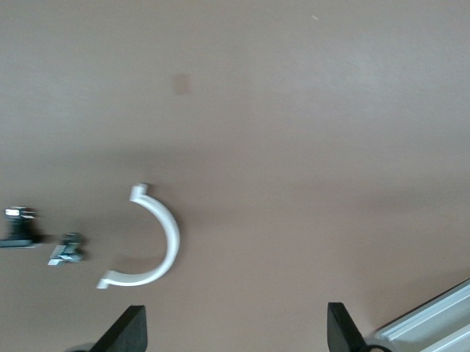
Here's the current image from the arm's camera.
**Question:** Relative to my fingertips, how far to the side is the white C-shaped clip? A rough figure will do. Don't use digits.
**Answer:** two hundred thirty-four millimetres left

**Question:** Approach-axis distance from fingertips to the white C-shaped clip, please. A rough figure will do. Don't use digits.
**Answer:** three hundred forty-nine millimetres

